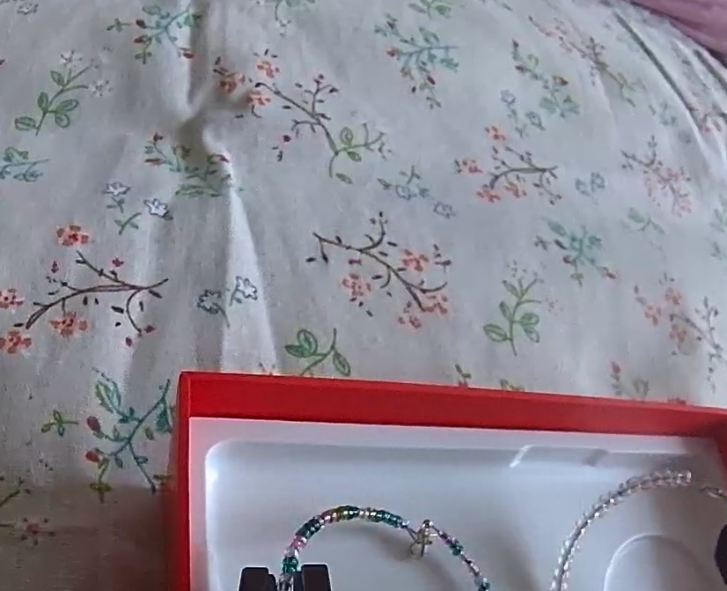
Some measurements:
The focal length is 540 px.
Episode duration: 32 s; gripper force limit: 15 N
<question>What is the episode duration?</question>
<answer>32 s</answer>
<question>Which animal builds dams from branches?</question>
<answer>The beaver</answer>
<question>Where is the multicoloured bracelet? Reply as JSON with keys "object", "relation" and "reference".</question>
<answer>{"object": "multicoloured bracelet", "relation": "in", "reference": "red box"}</answer>
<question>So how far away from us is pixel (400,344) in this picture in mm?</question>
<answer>236</answer>
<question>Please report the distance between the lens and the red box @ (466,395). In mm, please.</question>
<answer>158</answer>
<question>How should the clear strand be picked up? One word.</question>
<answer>Gently</answer>
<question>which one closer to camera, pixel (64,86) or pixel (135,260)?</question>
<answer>pixel (135,260)</answer>
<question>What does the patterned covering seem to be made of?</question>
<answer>Woven fabric</answer>
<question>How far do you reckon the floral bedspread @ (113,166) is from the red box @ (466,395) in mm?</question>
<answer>174</answer>
